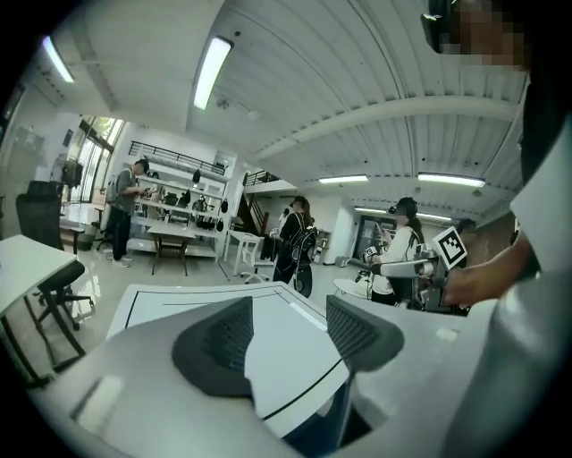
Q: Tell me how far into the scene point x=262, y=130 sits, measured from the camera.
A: 2219 mm
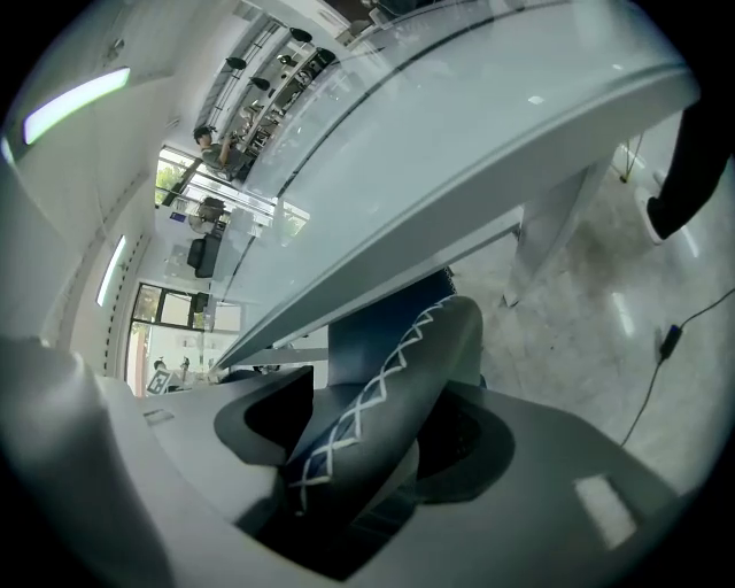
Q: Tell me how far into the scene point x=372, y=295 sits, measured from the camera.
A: 282 mm
